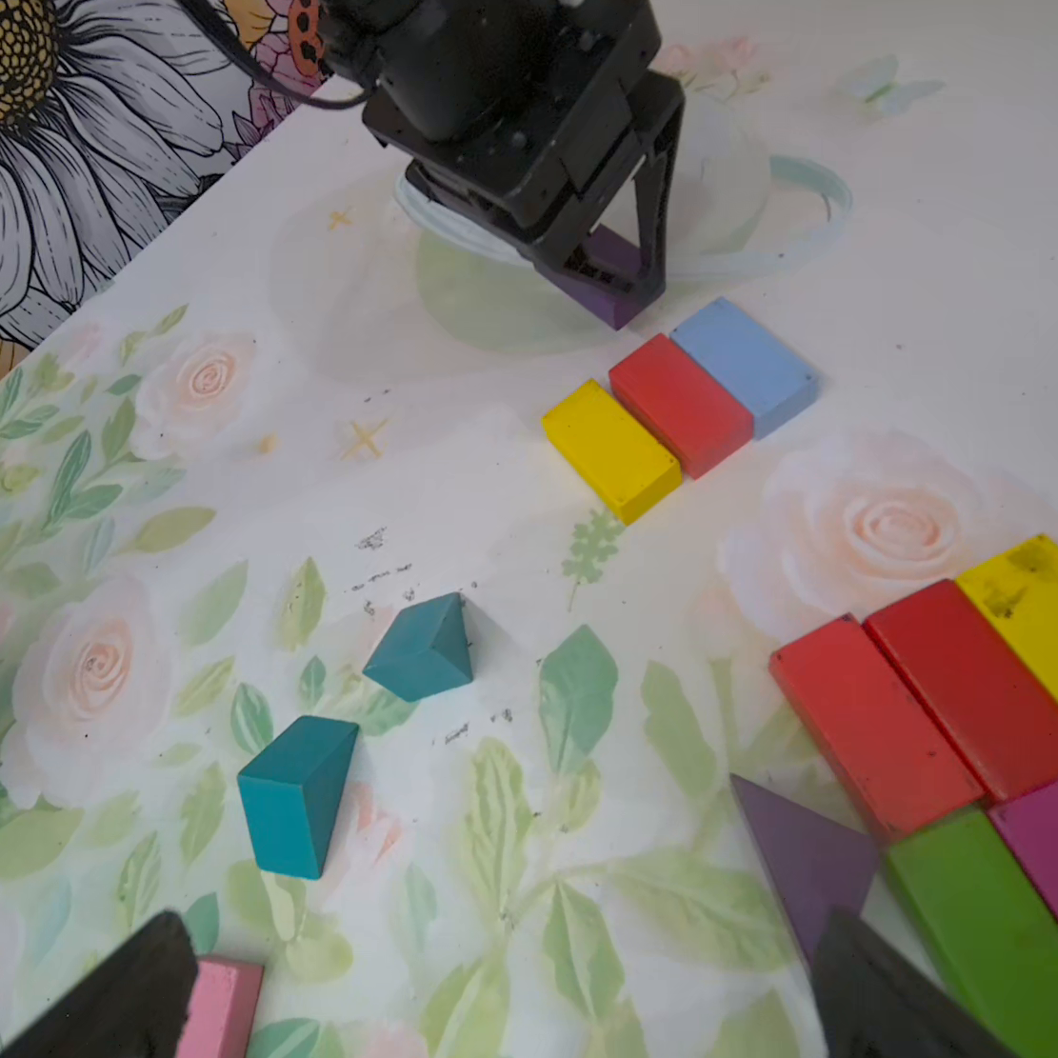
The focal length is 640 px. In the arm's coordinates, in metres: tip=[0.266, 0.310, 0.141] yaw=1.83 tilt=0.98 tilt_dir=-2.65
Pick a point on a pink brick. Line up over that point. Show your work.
Pink brick: pixel (221, 1033)
Where the gripper would land: (634, 933)
Offset right in the picture: about -0.141 m
Offset up in the picture: about -0.030 m
Picture right, in the arm's axes = (cos(yaw), sin(yaw)) = (cos(1.83), sin(1.83)) = (-0.256, 0.967)
Picture up, in the arm's axes = (-sin(yaw), cos(yaw)) = (-0.967, -0.256)
Move = offset right * picture right + offset up * picture up = -0.141 * (-0.256, 0.967) + (-0.030) * (-0.967, -0.256) = (0.065, -0.129) m
Goal = tip + move = (0.266, 0.310) + (0.065, -0.129) = (0.331, 0.181) m
Distance to move = sqrt(0.065^2 + (-0.129)^2) = 0.144 m
Lined up to begin with (within 0.02 m)? 0.144 >= 0.02, so no
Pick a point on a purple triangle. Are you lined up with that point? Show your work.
Purple triangle: pixel (803, 859)
Where the gripper would land: (634, 933)
Offset right in the picture: about 0.051 m
Offset up in the picture: about 0.017 m
Picture right, in the arm's axes = (cos(yaw), sin(yaw)) = (cos(1.83), sin(1.83)) = (-0.256, 0.967)
Picture up, in the arm's axes = (-sin(yaw), cos(yaw)) = (-0.967, -0.256)
Move = offset right * picture right + offset up * picture up = 0.051 * (-0.256, 0.967) + 0.017 * (-0.967, -0.256) = (-0.029, 0.045) m
Goal = tip + move = (0.266, 0.310) + (-0.029, 0.045) = (0.237, 0.355) m
Distance to move = sqrt((-0.029)^2 + 0.045^2) = 0.054 m
Lined up (within 0.02 m)? 0.054 >= 0.02, so no
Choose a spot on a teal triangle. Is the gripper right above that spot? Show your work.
Teal triangle: pixel (424, 653)
Where the gripper would land: (634, 933)
Offset right in the picture: about -0.066 m
Offset up in the picture: about 0.086 m
Picture right, in the arm's axes = (cos(yaw), sin(yaw)) = (cos(1.83), sin(1.83)) = (-0.256, 0.967)
Picture up, in the arm's axes = (-sin(yaw), cos(yaw)) = (-0.967, -0.256)
Move = offset right * picture right + offset up * picture up = -0.066 * (-0.256, 0.967) + 0.086 * (-0.967, -0.256) = (-0.066, -0.086) m
Goal = tip + move = (0.266, 0.310) + (-0.066, -0.086) = (0.200, 0.224) m
Distance to move = sqrt((-0.066)^2 + (-0.086)^2) = 0.108 m
Lined up (within 0.02 m)? 0.108 >= 0.02, so no
